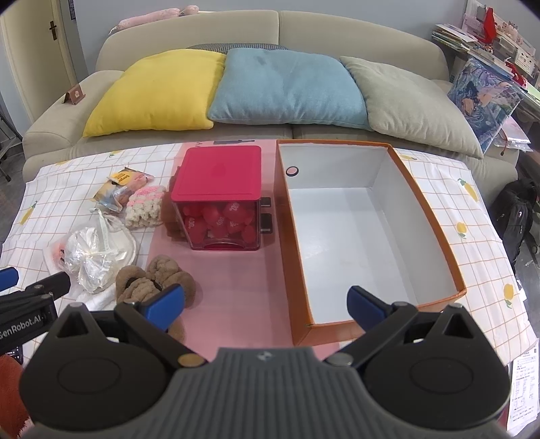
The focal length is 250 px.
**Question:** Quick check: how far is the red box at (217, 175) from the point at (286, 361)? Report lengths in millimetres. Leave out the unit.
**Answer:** 312

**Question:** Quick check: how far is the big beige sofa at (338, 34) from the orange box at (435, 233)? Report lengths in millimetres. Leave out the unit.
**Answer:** 1148

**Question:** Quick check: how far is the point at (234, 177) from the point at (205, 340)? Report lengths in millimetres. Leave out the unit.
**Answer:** 228

